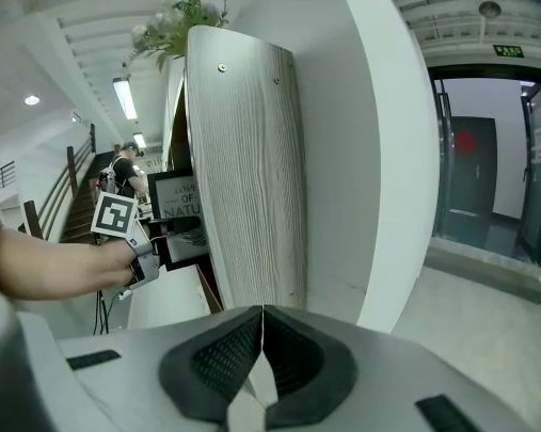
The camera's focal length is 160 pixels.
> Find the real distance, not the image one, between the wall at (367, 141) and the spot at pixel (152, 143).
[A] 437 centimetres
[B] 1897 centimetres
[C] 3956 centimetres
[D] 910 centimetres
A
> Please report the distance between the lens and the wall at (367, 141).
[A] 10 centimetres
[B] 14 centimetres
B
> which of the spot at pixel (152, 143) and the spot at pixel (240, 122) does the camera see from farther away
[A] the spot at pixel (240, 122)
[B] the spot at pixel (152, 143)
B
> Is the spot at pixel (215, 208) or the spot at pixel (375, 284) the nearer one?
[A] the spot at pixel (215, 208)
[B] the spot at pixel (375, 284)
A
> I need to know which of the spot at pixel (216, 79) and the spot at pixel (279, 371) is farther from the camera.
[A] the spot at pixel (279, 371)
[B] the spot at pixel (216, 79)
B
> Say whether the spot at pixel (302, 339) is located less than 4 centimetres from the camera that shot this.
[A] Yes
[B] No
B
